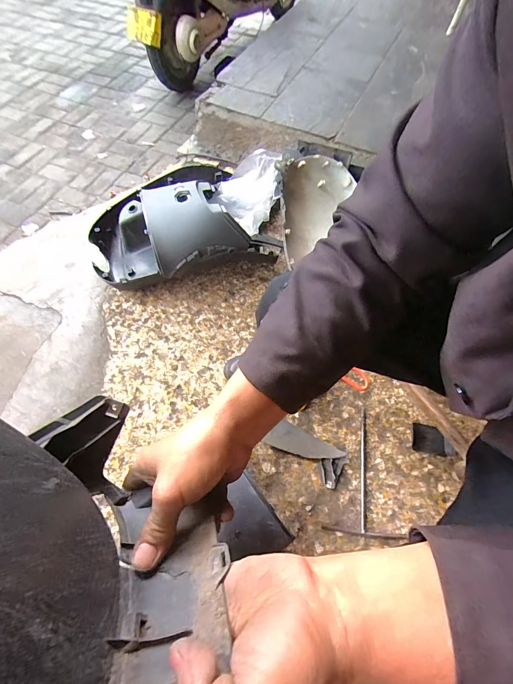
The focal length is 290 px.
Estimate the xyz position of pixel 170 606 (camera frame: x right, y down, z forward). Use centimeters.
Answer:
(-5.7, 17.6, 19.3)

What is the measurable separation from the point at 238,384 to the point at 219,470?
0.228ft

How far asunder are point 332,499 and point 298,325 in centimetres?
59.3

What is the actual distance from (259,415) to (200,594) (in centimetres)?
12.6

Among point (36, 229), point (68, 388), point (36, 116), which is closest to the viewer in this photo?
point (68, 388)

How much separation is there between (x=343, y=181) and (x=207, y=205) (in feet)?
1.743

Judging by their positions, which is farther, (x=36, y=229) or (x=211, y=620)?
(x=36, y=229)

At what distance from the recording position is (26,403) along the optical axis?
781mm

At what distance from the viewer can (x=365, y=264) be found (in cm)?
24.6

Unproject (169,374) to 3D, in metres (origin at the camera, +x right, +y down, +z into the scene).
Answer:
(-0.243, 0.091, 0.814)

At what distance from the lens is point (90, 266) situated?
3.225 feet

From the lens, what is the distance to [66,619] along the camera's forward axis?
0.154 meters

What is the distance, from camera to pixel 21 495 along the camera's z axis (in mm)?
180

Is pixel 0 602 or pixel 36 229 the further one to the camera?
pixel 36 229

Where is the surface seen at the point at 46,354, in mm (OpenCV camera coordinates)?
(-618, 37, 855)

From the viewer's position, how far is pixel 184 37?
1.601 metres

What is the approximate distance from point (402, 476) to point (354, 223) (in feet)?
2.222

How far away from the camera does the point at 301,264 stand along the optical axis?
0.890ft

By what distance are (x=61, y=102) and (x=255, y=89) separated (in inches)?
46.85

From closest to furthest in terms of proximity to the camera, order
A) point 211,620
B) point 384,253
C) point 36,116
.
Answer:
1. point 211,620
2. point 384,253
3. point 36,116

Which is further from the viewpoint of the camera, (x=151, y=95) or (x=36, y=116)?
(x=151, y=95)

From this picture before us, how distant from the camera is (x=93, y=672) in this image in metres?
0.151

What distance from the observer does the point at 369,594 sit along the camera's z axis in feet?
0.572
